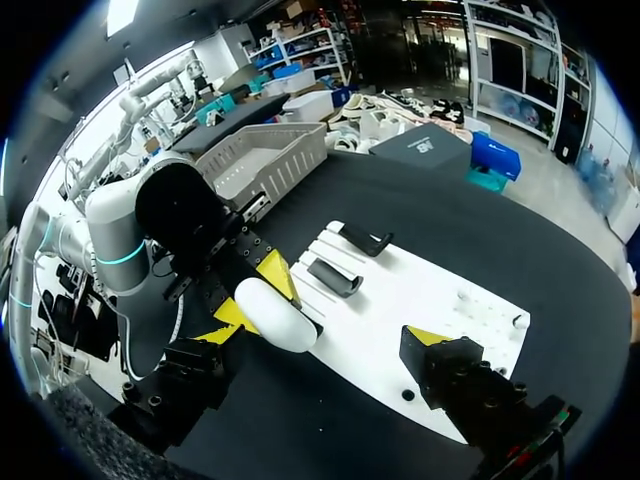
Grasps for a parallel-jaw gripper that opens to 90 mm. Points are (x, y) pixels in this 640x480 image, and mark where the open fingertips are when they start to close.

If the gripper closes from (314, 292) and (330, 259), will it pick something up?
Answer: Yes

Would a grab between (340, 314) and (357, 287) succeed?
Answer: No

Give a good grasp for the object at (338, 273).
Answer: [[305, 279], [372, 289]]

